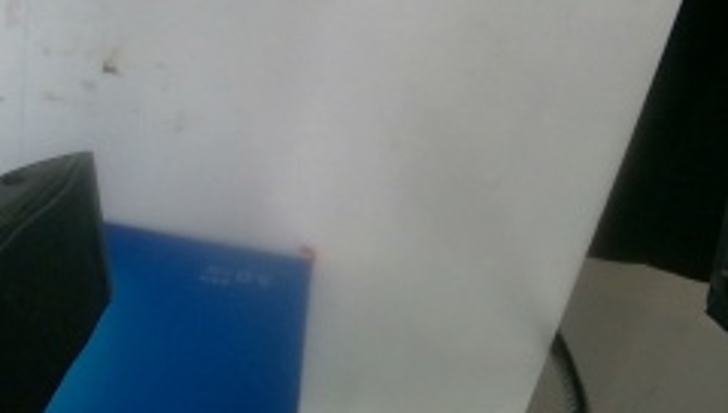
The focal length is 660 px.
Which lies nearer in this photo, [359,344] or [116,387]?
[116,387]

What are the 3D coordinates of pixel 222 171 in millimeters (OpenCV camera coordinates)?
(-72, -18, 332)

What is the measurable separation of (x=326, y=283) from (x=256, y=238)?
46 millimetres

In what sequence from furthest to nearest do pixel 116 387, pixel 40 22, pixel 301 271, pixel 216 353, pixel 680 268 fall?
pixel 680 268
pixel 301 271
pixel 40 22
pixel 216 353
pixel 116 387

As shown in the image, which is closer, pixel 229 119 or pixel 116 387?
pixel 116 387

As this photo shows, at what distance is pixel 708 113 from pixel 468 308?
0.220 meters

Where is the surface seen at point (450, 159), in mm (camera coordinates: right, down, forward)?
(44, -24, 335)

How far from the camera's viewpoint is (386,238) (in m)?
0.352

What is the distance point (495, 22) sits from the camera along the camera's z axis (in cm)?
30.7

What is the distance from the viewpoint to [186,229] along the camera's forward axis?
34.5cm

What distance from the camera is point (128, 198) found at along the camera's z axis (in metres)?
0.336

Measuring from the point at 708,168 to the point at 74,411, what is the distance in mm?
415

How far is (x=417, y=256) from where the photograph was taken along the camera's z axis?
14.09 inches

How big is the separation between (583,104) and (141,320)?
0.231 meters

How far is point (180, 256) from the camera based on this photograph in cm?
32.8

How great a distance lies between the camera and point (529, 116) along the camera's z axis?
327 mm

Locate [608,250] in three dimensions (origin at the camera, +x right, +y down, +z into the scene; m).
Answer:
(0.180, 0.032, 0.494)

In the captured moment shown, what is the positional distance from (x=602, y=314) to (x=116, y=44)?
1034 mm

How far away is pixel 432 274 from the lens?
36.3 centimetres

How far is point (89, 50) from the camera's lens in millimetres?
303

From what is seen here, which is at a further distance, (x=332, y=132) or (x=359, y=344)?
(x=359, y=344)

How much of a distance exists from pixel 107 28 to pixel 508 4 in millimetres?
188

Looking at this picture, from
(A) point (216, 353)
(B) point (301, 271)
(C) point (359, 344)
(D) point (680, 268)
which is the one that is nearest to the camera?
(A) point (216, 353)
